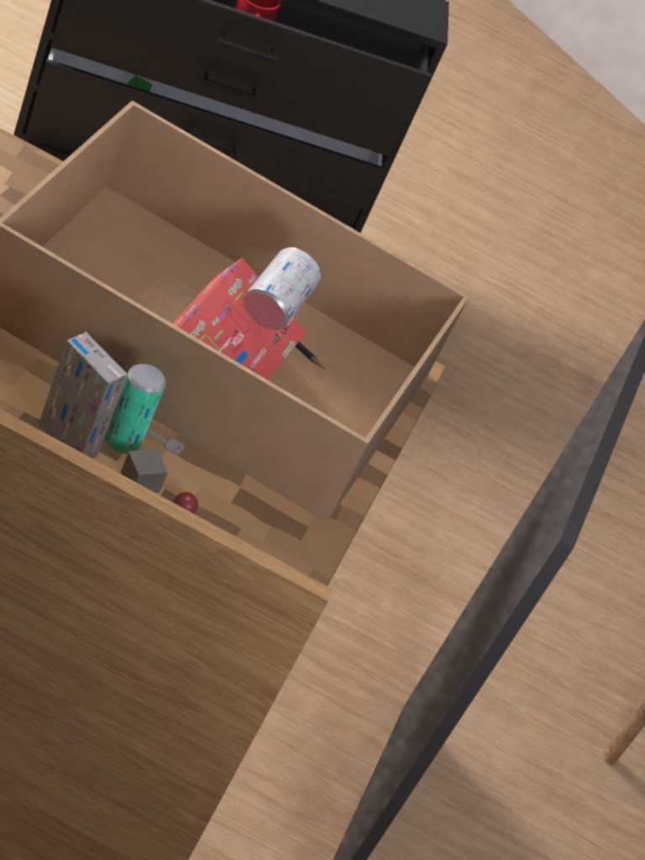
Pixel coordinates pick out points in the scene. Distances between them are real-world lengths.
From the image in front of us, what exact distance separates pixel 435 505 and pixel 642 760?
67.2 centimetres

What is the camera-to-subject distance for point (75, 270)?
2630mm

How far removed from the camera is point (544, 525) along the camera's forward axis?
2.678 meters

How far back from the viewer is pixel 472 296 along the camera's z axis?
14.581 ft

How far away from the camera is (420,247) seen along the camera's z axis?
177.36 inches

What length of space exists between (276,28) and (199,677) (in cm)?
177.1

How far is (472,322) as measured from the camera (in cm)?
437.6

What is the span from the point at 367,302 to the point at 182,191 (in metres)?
0.338

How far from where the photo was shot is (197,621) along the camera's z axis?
2255mm

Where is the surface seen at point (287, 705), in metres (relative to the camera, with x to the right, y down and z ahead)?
(-0.063, 0.498, 3.448)

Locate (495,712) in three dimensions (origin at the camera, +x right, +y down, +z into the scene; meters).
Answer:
(0.325, 0.532, 3.600)

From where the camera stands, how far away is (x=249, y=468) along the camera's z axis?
270.5 centimetres

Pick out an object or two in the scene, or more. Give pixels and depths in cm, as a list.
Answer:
- can (282,288): 275.5 cm
- box (82,395): 255.5 cm

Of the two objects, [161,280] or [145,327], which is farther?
[161,280]

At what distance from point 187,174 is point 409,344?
434mm

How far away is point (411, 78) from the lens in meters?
3.775

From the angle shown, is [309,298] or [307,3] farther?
[307,3]

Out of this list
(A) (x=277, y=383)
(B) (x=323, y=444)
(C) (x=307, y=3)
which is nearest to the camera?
(B) (x=323, y=444)
